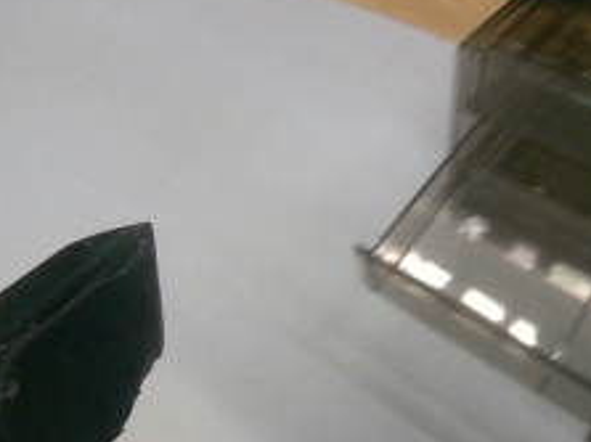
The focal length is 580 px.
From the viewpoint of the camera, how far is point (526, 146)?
215 mm

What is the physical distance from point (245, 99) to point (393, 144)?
101 mm

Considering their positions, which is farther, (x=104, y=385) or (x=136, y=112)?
(x=136, y=112)

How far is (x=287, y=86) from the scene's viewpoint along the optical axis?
367mm

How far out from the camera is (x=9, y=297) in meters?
0.072

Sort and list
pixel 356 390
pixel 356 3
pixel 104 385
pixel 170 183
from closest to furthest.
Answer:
pixel 104 385 < pixel 356 390 < pixel 170 183 < pixel 356 3

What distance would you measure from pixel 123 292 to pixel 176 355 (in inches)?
7.60

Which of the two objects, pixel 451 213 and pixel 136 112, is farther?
pixel 136 112

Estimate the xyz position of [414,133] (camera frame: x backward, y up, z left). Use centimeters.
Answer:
(-32.4, 5.0, -6.8)

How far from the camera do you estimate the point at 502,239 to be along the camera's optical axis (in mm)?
264

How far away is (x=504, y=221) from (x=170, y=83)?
236 millimetres

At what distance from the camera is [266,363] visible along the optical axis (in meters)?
0.255

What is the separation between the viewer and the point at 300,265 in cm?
28.3

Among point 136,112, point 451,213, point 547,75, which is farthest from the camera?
point 136,112

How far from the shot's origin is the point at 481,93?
0.214 meters

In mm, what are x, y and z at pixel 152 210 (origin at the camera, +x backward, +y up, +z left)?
(-320, 6, 75)

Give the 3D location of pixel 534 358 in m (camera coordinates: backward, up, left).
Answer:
(-0.176, -0.044, -0.076)

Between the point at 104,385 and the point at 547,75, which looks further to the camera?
the point at 547,75

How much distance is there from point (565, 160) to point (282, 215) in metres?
0.147

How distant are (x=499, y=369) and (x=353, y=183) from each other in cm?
12.4

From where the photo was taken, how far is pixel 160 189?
1.081ft

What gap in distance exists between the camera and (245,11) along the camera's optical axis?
0.425 meters

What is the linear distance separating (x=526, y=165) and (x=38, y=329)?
0.199m
